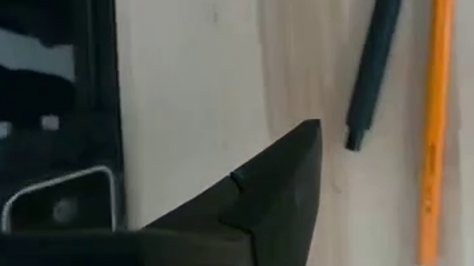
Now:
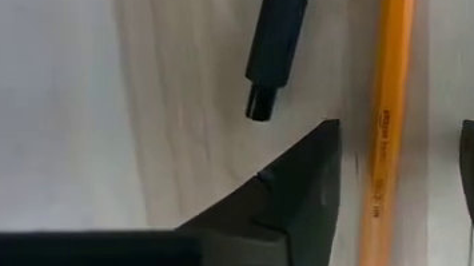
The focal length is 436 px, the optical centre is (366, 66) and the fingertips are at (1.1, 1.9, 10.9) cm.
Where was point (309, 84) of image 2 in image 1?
[383, 127]
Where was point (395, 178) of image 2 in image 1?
[439, 186]
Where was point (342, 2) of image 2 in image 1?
[403, 72]
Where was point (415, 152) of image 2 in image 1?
[452, 169]
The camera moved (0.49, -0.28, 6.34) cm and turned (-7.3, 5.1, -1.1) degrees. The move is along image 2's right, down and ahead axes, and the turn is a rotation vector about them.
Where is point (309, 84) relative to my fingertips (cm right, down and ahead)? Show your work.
Match in image 1: (383, 127)
Lens distortion: small
With the camera's turn undone = (383, 127) rotated by (7.3, -5.1, 1.1) degrees = (344, 71)
Disparity in x = 344 - 309 = 35 px
Pixels from centre = 344 - 366 = -22 px
Depth = (focal length * move right - pixels from centre * move ahead) / disparity = (436 * 0.49 - (-22) * 6.34) / 35 = (213.64 - (-139.48)) / 35 = 353.12 / 35 = 10.1 cm
Right of the camera = (x - centre x) * depth / focal length = (309 - 366) * 10.1 / 436 = -1.3 cm
Down from the camera = (y - centre y) * depth / focal length = (84 - 66) * 10.1 / 436 = 0.4 cm
Offset = (right, down, depth) - fingertips = (-1.3, 0.4, 10.1) - (1.1, 1.9, 10.9) = (-2.4, -1.5, -0.8) cm
If I closed now, would that point be between the fingertips? maybe
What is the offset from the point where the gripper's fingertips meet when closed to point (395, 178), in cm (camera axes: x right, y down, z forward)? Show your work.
Match in image 1: (439, 186)
Lens distortion: small
With the camera's turn undone = (439, 186) rotated by (7.3, -5.1, 1.1) degrees = (396, 128)
Disparity in y = 128 - 178 = -50 px
Pixels from centre = 128 - 66 = 62 px
Depth = (focal length * move down - pixels from centre * move ahead) / disparity = (436 * (-0.28) - 62 * 6.34) / (-50) = (-122.08 - 393.08) / (-50) = -515.16 / (-50) = 10.3 cm
Right of the camera = (x - centre x) * depth / focal length = (395 - 366) * 10.3 / 436 = 0.7 cm
Down from the camera = (y - centre y) * depth / focal length = (178 - 66) * 10.3 / 436 = 2.6 cm
Offset = (right, down, depth) - fingertips = (0.7, 2.6, 10.3) - (1.1, 1.9, 10.9) = (-0.4, 0.7, -0.6) cm
If I closed now, would that point be between the fingertips? yes
